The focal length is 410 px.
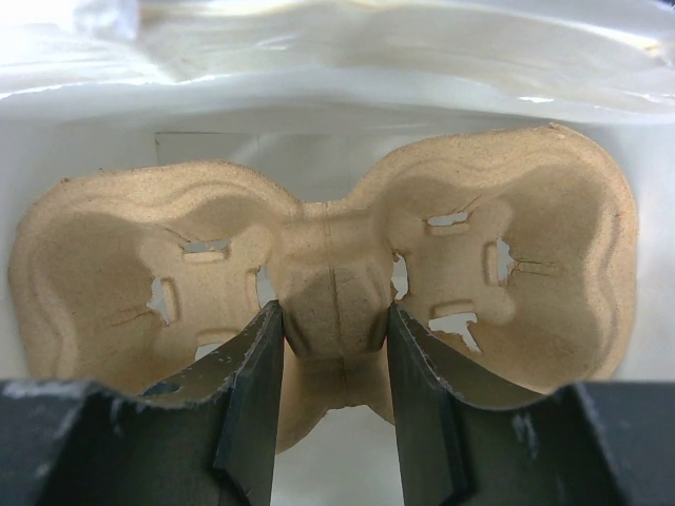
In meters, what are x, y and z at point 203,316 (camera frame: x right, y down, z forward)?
(-0.058, 0.025, 0.173)

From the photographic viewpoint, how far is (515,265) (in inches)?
6.90

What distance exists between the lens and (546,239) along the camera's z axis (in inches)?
6.31

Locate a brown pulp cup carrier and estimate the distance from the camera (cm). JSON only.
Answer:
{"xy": [506, 242], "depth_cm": 17.8}

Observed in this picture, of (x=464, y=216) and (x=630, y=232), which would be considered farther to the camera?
(x=464, y=216)

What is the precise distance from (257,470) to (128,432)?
0.184 feet

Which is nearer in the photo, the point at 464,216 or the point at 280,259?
the point at 280,259

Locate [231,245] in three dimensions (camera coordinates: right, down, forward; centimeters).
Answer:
(-4.4, -0.5, 16.5)

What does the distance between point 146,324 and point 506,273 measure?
154mm

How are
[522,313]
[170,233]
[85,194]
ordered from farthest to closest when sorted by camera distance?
[522,313], [170,233], [85,194]

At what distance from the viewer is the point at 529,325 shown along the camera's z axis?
172 millimetres

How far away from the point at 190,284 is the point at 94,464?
0.136 m

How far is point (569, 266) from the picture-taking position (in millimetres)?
152

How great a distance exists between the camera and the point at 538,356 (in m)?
0.164

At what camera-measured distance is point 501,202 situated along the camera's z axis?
0.166 m

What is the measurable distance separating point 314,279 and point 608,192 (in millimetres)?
102

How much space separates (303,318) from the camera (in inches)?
5.28

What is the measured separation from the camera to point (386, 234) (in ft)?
0.545
